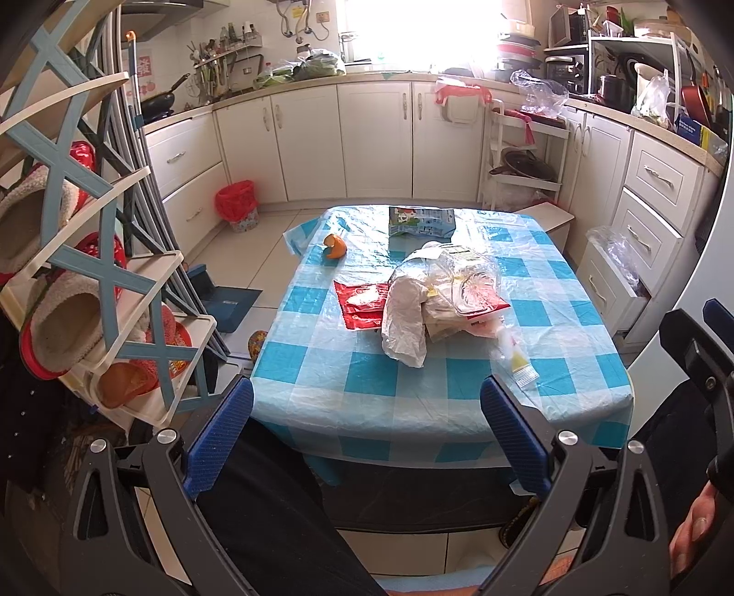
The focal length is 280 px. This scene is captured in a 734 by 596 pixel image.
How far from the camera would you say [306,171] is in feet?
4.796

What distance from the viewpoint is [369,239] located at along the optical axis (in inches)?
20.76

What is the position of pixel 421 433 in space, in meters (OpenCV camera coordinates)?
(0.057, 0.136, 0.257)

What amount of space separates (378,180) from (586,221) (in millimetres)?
1080

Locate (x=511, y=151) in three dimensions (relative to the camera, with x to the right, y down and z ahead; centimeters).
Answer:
(72.6, -72.7, 112.9)

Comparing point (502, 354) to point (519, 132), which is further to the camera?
point (519, 132)

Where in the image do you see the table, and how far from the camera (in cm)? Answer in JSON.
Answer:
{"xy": [574, 294], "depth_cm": 38.0}

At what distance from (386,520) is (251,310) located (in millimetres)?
853

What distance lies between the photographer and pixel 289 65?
1095mm

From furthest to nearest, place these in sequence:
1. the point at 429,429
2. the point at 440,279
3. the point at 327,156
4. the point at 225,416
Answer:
the point at 327,156 → the point at 440,279 → the point at 429,429 → the point at 225,416

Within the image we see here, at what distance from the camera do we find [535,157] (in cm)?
108.3

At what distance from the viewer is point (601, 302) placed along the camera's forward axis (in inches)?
27.65

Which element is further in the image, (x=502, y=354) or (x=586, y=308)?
(x=586, y=308)

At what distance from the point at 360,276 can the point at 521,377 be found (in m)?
0.281

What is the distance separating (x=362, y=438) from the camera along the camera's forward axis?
26.8 centimetres

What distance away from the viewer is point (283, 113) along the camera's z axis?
1228 mm

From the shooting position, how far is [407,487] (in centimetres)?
55.2

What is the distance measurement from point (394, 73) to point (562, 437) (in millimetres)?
1492
